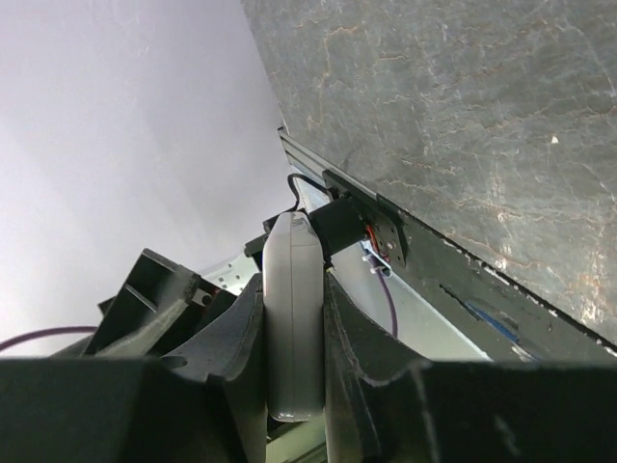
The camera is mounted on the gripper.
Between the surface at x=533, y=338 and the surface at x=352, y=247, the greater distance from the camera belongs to the surface at x=352, y=247.
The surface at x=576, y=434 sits 3.0 cm from the camera.
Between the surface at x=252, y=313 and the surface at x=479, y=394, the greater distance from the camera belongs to the surface at x=252, y=313.
